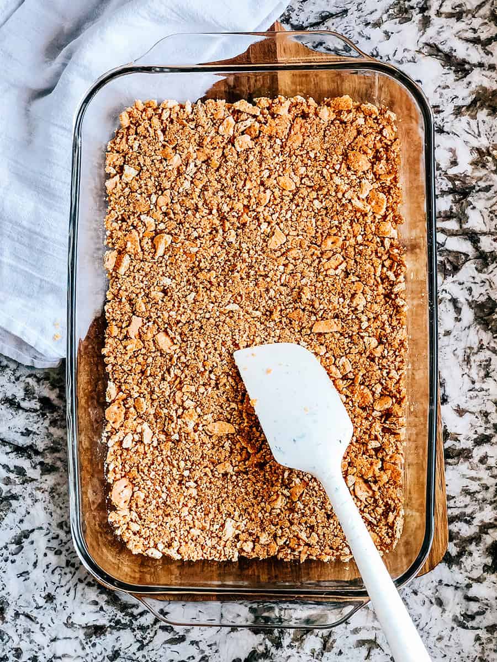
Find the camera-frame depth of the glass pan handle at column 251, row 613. roughly 65.5 centimetres
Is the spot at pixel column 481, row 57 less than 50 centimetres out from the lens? no
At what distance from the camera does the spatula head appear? roughly 60.2 centimetres
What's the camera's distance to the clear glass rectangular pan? roughly 63.2 centimetres
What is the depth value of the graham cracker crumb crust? roughly 62.2 centimetres
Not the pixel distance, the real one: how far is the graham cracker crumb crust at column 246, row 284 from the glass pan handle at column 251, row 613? roughly 22.3 centimetres
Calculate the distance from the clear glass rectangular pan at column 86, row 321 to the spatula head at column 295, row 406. roughly 14.7 centimetres
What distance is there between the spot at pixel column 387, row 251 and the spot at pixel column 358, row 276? roughly 2.5 centimetres
